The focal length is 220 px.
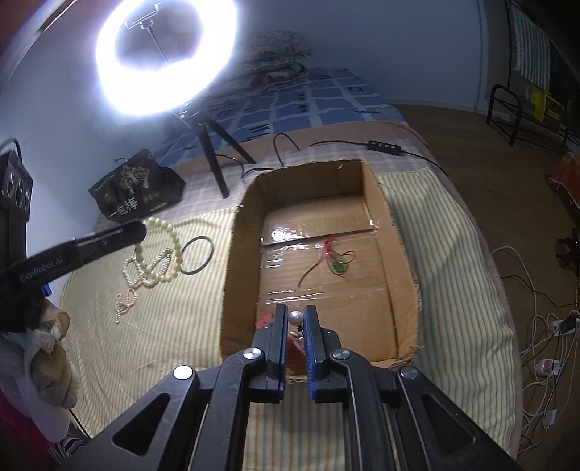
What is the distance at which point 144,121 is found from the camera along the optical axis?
0.745 metres

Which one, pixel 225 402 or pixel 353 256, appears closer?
pixel 225 402

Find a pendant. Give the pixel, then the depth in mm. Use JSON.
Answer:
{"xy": [338, 266], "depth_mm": 264}

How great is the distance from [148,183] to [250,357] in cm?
48.2

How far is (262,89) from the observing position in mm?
878

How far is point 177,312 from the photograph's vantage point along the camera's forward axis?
285mm

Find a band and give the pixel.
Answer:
(266, 319)

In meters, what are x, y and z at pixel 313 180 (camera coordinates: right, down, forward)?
(0.032, -0.105, 0.314)

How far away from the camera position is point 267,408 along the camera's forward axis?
19.2 centimetres

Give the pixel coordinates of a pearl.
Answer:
(295, 318)

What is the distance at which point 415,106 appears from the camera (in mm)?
1238

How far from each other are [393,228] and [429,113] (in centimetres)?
162.2

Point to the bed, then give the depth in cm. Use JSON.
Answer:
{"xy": [435, 231], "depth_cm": 25.9}

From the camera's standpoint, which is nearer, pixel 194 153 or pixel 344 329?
pixel 344 329

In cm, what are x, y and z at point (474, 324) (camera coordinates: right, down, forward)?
(21.2, 8.4, 18.3)

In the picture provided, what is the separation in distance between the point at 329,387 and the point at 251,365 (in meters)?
0.028

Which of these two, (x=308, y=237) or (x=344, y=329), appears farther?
(x=308, y=237)

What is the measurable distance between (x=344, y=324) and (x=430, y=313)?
101mm

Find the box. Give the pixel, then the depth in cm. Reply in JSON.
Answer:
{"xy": [231, 275], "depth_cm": 23.2}

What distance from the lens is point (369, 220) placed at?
0.287m

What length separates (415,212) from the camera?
0.920ft

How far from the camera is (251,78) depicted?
0.825m
